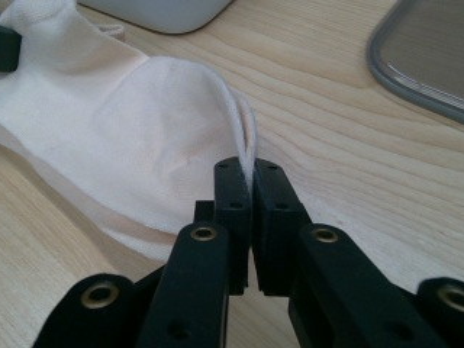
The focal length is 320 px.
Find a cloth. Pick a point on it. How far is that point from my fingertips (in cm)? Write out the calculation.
Where the fingertips would meet: at (244, 192), depth ≈ 11.2 cm
Cloth: at (123, 121), depth ≈ 15.3 cm
Forward = object depth − fingertip depth = 15.3 − 11.2 = 4.1 cm
Right of the fingertips ≈ -5.5 cm
Down from the fingertips ≈ -3.2 cm
Total distance = √(forward² + right² + down²) = √(4.1² + (-5.5)² + (-3.2)²) = 7.6 cm
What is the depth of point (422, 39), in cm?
18.3
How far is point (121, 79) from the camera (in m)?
0.167
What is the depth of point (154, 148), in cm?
13.8
